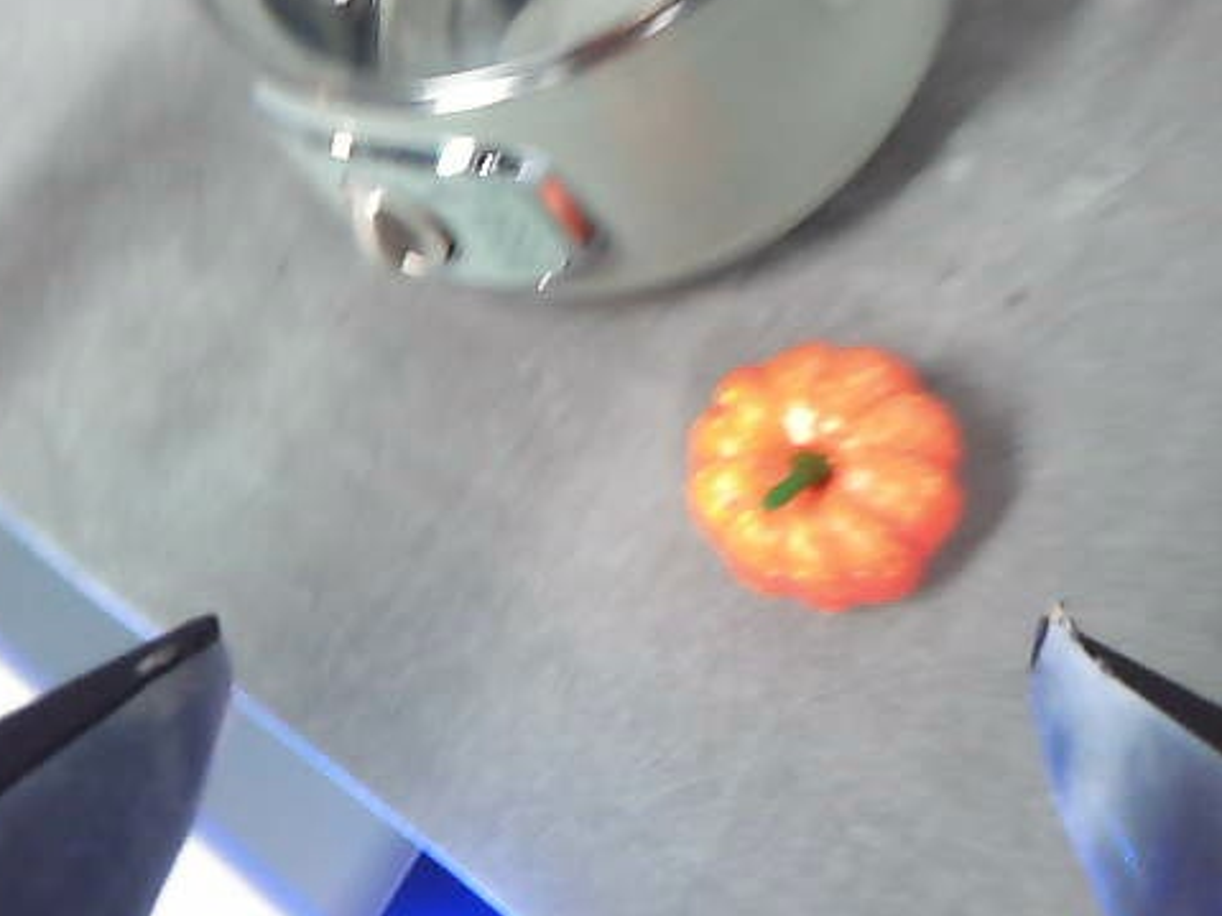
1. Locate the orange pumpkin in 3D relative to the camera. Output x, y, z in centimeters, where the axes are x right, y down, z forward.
[5.4, 0.7, 33.1]
